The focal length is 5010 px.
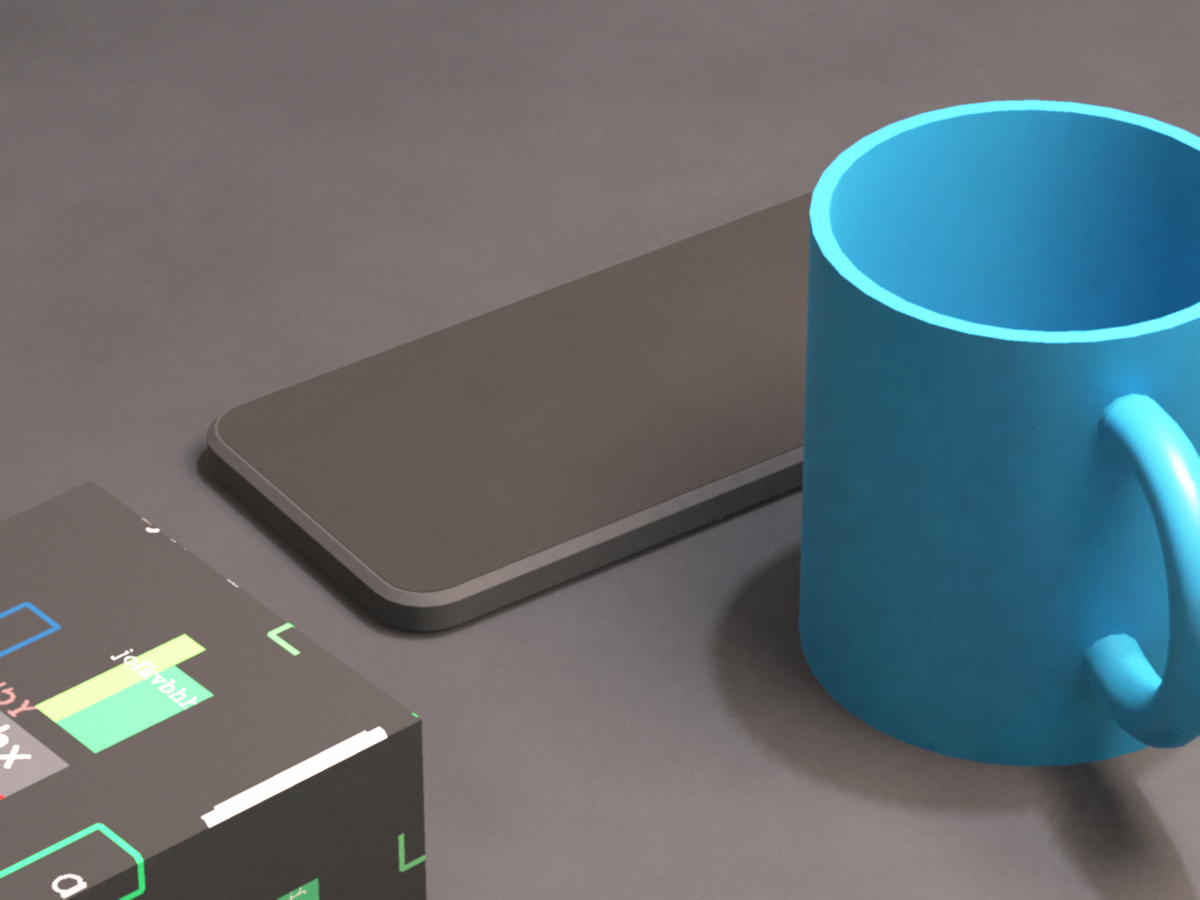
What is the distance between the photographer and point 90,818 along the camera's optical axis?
743mm

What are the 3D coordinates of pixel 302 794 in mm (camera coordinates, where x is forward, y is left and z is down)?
(754, 45, 52)

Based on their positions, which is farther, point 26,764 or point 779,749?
point 779,749

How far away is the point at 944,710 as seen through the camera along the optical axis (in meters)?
0.814

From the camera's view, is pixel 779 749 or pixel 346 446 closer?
pixel 779 749

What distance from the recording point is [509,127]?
0.988 meters

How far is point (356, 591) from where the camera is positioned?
852 mm

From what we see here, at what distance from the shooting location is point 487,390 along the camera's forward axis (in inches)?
35.22

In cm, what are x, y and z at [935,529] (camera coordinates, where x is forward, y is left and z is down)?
(79.6, -5.3, 1.3)

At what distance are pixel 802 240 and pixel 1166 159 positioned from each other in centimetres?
12.5

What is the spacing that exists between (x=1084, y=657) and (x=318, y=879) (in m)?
0.131

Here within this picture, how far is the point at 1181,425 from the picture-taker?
30.97 inches

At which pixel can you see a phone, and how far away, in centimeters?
(543, 428), 88.4 centimeters

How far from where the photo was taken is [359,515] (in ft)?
2.828

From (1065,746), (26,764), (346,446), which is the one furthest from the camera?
(346,446)

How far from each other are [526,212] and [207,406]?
0.088m

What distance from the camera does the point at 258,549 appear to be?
0.868 meters
